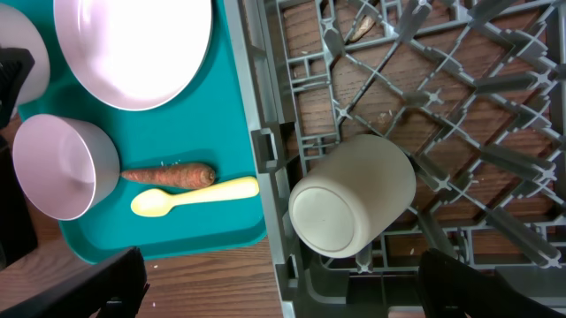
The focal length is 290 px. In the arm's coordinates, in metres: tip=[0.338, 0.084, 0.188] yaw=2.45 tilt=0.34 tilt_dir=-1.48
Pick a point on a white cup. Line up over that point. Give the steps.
White cup: at (352, 194)
Going straight down, the gripper lands at: (314, 189)
Offset right in the picture ≈ 0.022 m
Offset up in the picture ≈ 0.000 m
Picture right, in the arm's axes = (cos(yaw), sin(yaw)) = (cos(2.45), sin(2.45)) = (-0.770, 0.638)
Picture up, in the arm's axes = (-sin(yaw), cos(yaw)) = (-0.638, -0.770)
Move = offset right · picture right + offset up · picture up = 0.022 · (-0.770, 0.638) + 0.000 · (-0.638, -0.770) = (-0.017, 0.014) m
New position = tip + move = (0.338, 0.084) + (-0.017, 0.014) = (0.321, 0.098) m
Distance to move = √((-0.017)² + 0.014²) = 0.022 m
Lined up already (within 0.02 m)? 0.022 ≥ 0.02, so no
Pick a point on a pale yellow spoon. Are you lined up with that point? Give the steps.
Pale yellow spoon: at (154, 202)
Going straight down, the gripper lands at: (314, 189)
Offset right in the picture ≈ -0.195 m
Offset up in the picture ≈ -0.061 m
Picture right, in the arm's axes = (cos(yaw), sin(yaw)) = (cos(2.45), sin(2.45)) = (-0.770, 0.638)
Picture up, in the arm's axes = (-sin(yaw), cos(yaw)) = (-0.638, -0.770)
Move = offset right · picture right + offset up · picture up = -0.195 · (-0.770, 0.638) + (-0.061) · (-0.638, -0.770) = (0.189, -0.077) m
New position = tip + move = (0.338, 0.084) + (0.189, -0.077) = (0.527, 0.007) m
Distance to move = √(0.189² + (-0.077)²) = 0.204 m
Lined up (within 0.02 m)? 0.204 ≥ 0.02, so no
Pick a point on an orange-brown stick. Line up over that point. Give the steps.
Orange-brown stick: at (189, 176)
Going straight down, the gripper lands at: (314, 189)
Offset right in the picture ≈ -0.139 m
Offset up in the picture ≈ -0.023 m, ignoring height (the point only appears above the landing spot because of the viewpoint)
Picture right, in the arm's axes = (cos(yaw), sin(yaw)) = (cos(2.45), sin(2.45)) = (-0.770, 0.638)
Picture up, in the arm's axes = (-sin(yaw), cos(yaw)) = (-0.638, -0.770)
Move = offset right · picture right + offset up · picture up = -0.139 · (-0.770, 0.638) + (-0.023) · (-0.638, -0.770) = (0.122, -0.071) m
New position = tip + move = (0.338, 0.084) + (0.122, -0.071) = (0.460, 0.013) m
Distance to move = √(0.122² + (-0.071)²) = 0.141 m
Lined up already (within 0.02 m)? 0.141 ≥ 0.02, so no
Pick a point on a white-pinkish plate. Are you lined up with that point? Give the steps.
White-pinkish plate: at (134, 41)
Going straight down, the gripper lands at: (314, 189)
Offset right in the picture ≈ -0.211 m
Offset up in the picture ≈ 0.116 m
Picture right, in the arm's axes = (cos(yaw), sin(yaw)) = (cos(2.45), sin(2.45)) = (-0.770, 0.638)
Picture up, in the arm's axes = (-sin(yaw), cos(yaw)) = (-0.638, -0.770)
Move = offset right · picture right + offset up · picture up = -0.211 · (-0.770, 0.638) + 0.116 · (-0.638, -0.770) = (0.088, -0.224) m
New position = tip + move = (0.338, 0.084) + (0.088, -0.224) = (0.426, -0.140) m
Distance to move = √(0.088² + (-0.224)²) = 0.241 m
Lined up (within 0.02 m)? 0.241 ≥ 0.02, so no
